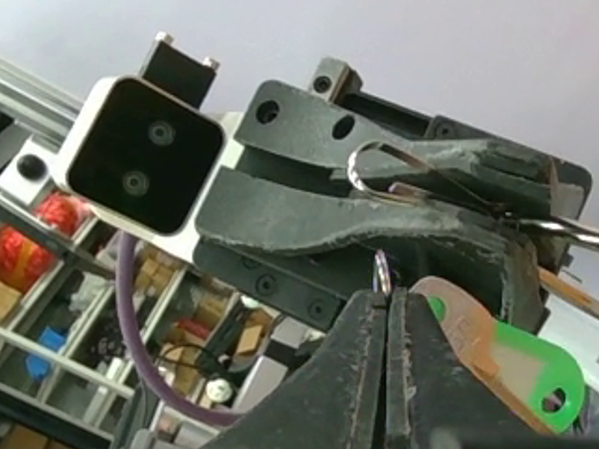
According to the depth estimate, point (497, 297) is 7.2 in from the camera.
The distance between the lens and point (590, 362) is 18.4 in.
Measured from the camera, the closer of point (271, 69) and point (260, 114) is point (260, 114).
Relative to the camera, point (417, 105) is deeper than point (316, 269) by 18.1 in.
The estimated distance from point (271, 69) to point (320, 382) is 24.5 in.
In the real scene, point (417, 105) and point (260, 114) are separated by 18.3 in, point to point.
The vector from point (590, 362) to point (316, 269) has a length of 12.0 in.
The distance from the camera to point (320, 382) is 3.9 in.
